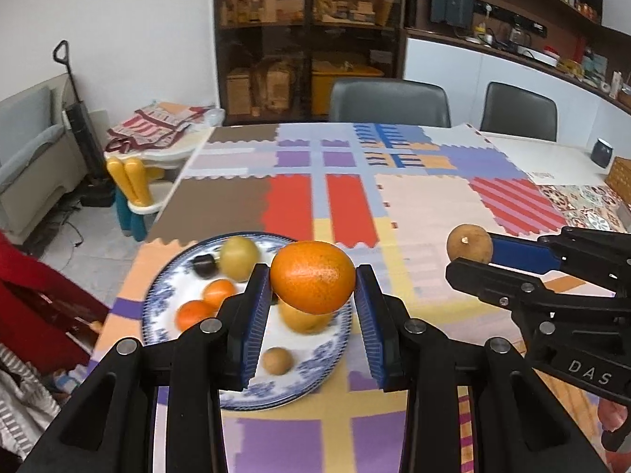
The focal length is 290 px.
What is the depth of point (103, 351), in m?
0.213
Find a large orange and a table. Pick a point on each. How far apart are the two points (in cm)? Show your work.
Large orange: pixel (312, 277), depth ≈ 10.9 cm
Table: pixel (433, 209), depth ≈ 43.9 cm
Offset in the image plane ≈ 19.7 cm
Depth offset = 43.9 − 10.9 = 33.0 cm
Total distance = √(offset in the image plane² + depth offset²) = √(19.7² + 33.0²) = 38.4 cm
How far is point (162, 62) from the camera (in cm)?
140.6
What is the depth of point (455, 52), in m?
1.069
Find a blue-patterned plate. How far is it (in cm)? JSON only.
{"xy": [161, 293], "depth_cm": 28.0}
